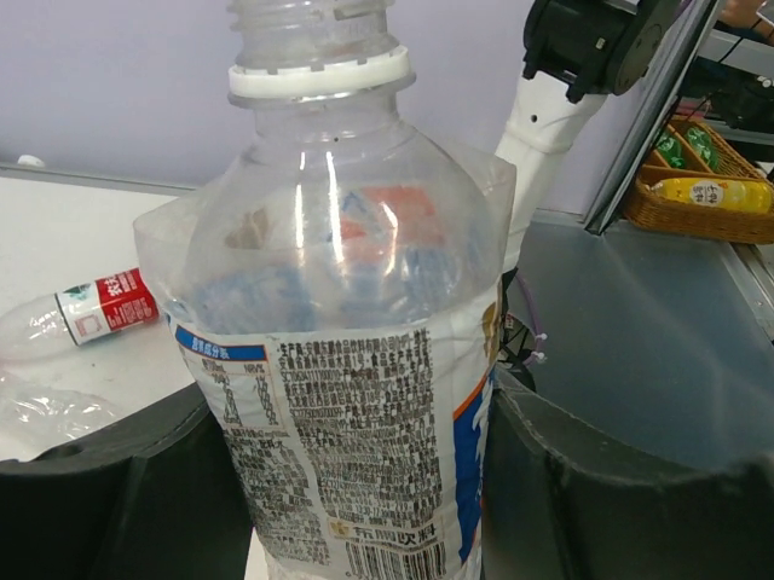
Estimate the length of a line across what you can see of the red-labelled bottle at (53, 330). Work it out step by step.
Physical size ≈ 6.6 cm
Endpoints: (42, 296), (61, 351)
Size in pixels = sqrt((61 - 42)^2 + (351 - 296)^2) = 58 px
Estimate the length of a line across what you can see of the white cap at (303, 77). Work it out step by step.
Physical size ≈ 2.8 cm
Endpoints: (230, 87), (410, 64)
Size in pixels = sqrt((410 - 230)^2 + (87 - 64)^2) = 181 px
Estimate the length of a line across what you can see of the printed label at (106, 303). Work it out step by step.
Physical size ≈ 5.9 cm
Endpoints: (98, 280), (116, 331)
Size in pixels = sqrt((116 - 98)^2 + (331 - 280)^2) = 54 px
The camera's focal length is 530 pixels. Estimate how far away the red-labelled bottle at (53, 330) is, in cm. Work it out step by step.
Depth = focal length * physical size / size in pixels = 530 * 6.6 / 58 = 60.3 cm
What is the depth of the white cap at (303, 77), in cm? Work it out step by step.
Depth = focal length * physical size / size in pixels = 530 * 2.8 / 181 = 8.2 cm
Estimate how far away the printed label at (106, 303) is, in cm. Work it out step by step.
Depth = focal length * physical size / size in pixels = 530 * 5.9 / 54 = 57.9 cm
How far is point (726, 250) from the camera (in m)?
0.86
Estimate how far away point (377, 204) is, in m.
0.08
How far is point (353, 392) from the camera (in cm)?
8.0
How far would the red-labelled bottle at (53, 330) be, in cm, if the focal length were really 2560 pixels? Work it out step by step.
Depth = focal length * physical size / size in pixels = 2560 * 6.6 / 58 = 291.3 cm
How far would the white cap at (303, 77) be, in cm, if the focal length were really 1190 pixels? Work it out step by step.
Depth = focal length * physical size / size in pixels = 1190 * 2.8 / 181 = 18.4 cm
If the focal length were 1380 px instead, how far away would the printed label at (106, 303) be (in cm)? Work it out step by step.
Depth = focal length * physical size / size in pixels = 1380 * 5.9 / 54 = 150.8 cm
